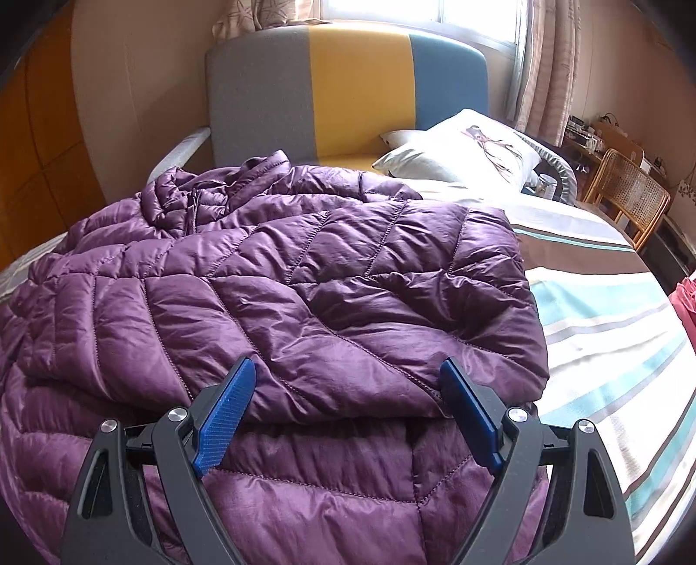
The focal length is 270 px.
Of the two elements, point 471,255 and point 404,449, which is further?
point 471,255

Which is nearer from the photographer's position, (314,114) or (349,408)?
(349,408)

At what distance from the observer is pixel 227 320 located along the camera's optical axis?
0.127 meters

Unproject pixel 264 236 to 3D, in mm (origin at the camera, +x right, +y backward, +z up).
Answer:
(-56, -171, 37)

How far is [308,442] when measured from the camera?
0.329ft

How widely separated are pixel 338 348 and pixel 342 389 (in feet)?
0.072

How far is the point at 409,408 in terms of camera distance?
0.343 feet

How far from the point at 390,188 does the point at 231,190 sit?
15.3cm

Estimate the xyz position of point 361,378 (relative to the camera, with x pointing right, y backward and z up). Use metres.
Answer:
(0.005, -0.110, -0.036)

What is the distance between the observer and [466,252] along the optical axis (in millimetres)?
152

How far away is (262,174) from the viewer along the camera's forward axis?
0.784 feet

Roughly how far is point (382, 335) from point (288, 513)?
9.2 cm

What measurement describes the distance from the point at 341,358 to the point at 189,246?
12.9 cm

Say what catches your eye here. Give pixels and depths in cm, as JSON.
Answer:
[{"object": "purple jacket", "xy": [279, 304], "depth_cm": 13.7}, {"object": "pillow", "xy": [461, 152], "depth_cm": 52.6}]

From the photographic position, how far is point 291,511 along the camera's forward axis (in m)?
0.077

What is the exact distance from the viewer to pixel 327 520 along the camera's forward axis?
0.247 ft

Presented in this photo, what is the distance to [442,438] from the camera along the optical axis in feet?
0.333

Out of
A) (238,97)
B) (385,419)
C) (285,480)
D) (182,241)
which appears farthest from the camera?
(238,97)
